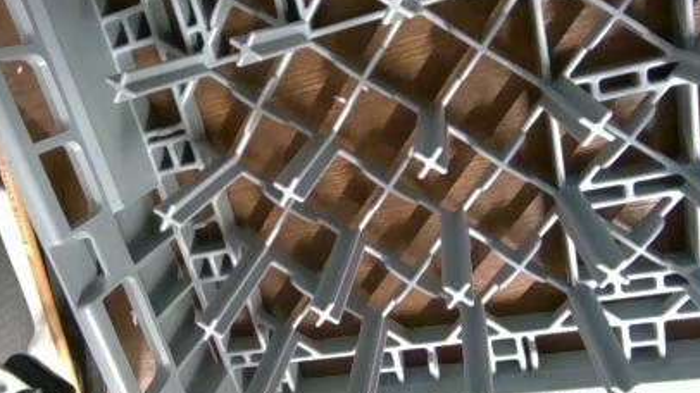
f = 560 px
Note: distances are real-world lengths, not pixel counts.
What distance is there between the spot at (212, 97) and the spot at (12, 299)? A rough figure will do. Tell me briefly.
Around 22 cm, point to point.
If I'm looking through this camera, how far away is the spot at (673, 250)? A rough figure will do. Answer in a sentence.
The spot at (673, 250) sits about 28 cm away.
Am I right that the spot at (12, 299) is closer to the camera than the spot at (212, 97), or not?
Nope
